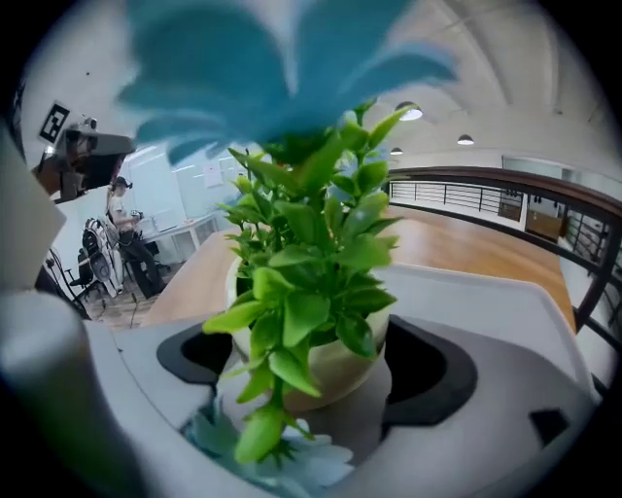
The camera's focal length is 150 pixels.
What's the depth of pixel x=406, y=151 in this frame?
5.553m
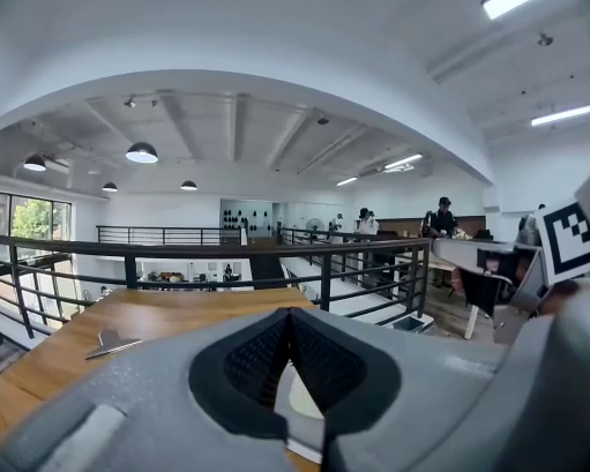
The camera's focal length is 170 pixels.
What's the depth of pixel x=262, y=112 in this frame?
3.510m
